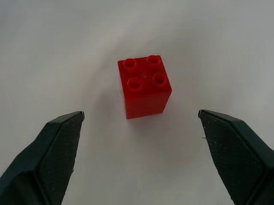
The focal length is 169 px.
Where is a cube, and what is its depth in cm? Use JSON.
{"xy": [144, 86], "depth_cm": 11.3}
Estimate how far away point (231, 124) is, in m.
0.073
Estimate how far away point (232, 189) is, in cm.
7.0
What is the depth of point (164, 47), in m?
0.173
